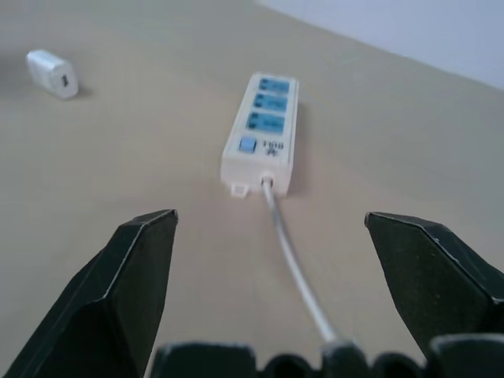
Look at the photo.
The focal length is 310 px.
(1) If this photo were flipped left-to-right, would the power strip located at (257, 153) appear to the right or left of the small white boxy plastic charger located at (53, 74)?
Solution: left
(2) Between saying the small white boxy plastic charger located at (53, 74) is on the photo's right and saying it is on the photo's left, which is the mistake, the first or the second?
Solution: the first
